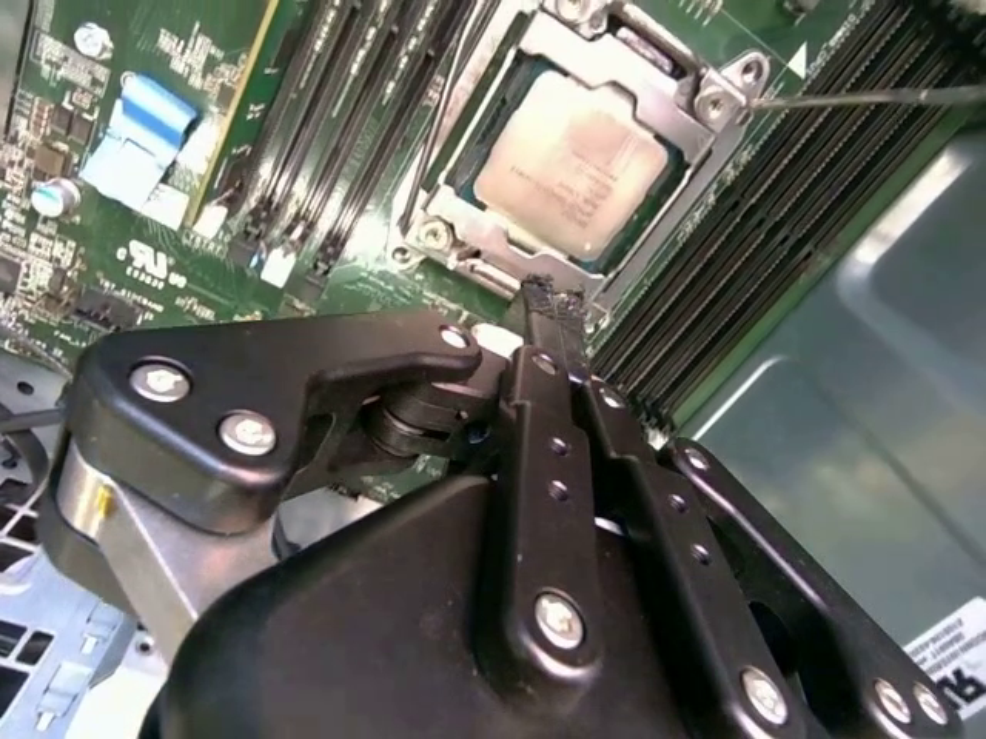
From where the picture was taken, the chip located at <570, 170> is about 16.6 cm away.
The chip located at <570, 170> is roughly 4.3 cm across.
